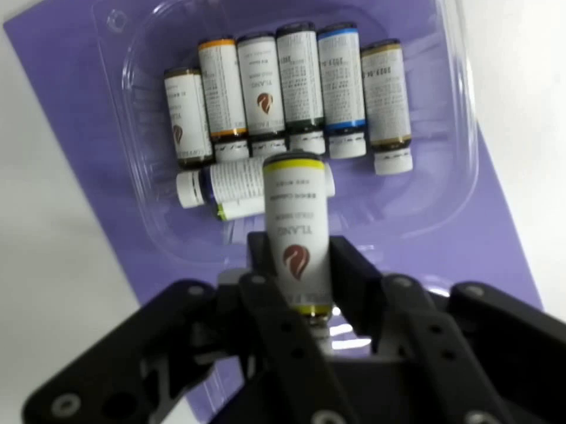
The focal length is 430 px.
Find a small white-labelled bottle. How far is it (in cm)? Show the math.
Location: (296, 203)
Edge pixels: (268, 239), (328, 237)
Size in the image = sqrt((328 - 268)**2 + (239 - 237)**2) = 60 px
Physical size ~ 2.3 cm
Depth = focal length * physical size / size in the image = 430 * 2.3 / 60 = 16.5 cm
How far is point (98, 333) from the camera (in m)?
0.334
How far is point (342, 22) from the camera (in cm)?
25.4
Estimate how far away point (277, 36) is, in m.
0.259
